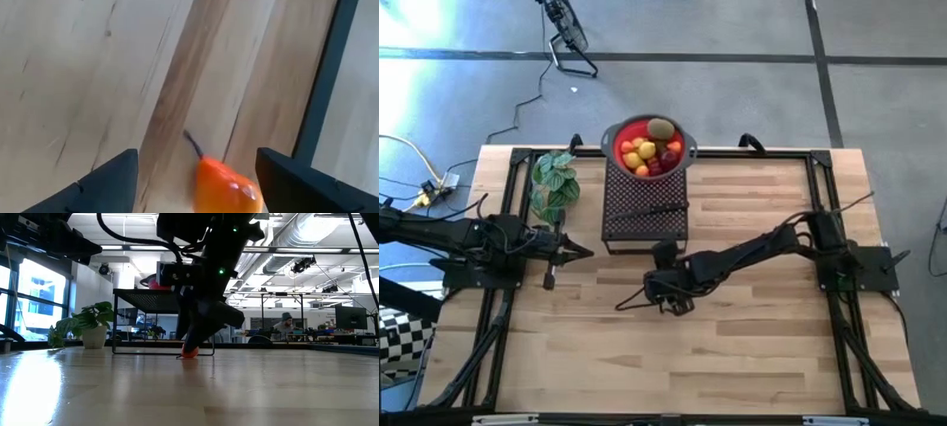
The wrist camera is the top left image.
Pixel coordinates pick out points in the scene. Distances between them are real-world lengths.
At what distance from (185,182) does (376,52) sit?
164 millimetres

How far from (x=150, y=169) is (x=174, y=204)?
0.074 feet

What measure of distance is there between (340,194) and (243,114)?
0.251ft

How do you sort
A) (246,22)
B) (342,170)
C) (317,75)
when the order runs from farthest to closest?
1. (342,170)
2. (317,75)
3. (246,22)

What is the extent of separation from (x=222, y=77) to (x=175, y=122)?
1.31 inches

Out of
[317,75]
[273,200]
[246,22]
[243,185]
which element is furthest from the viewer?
[317,75]

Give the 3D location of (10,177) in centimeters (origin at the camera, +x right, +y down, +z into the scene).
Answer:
(-6.6, 2.6, 9.4)

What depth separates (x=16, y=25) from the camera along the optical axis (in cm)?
9.2

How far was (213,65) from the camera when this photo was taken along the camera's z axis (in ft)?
0.430

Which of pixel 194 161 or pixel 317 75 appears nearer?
pixel 194 161

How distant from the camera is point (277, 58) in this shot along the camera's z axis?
150 mm

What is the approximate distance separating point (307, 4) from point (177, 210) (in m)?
0.135

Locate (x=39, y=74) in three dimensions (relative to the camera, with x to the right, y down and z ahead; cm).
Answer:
(-5.6, -1.2, 9.6)

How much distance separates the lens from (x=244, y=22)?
0.138 metres

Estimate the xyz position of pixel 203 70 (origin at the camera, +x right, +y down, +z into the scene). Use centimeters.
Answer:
(0.7, -1.7, 12.9)

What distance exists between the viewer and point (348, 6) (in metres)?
0.170

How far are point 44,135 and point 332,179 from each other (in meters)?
0.099

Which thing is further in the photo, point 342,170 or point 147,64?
point 342,170

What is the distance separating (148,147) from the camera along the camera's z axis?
11.8 cm

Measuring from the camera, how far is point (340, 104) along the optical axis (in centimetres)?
17.8

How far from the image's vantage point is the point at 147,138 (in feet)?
0.386

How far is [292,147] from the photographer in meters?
0.159

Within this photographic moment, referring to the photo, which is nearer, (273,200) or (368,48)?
(273,200)
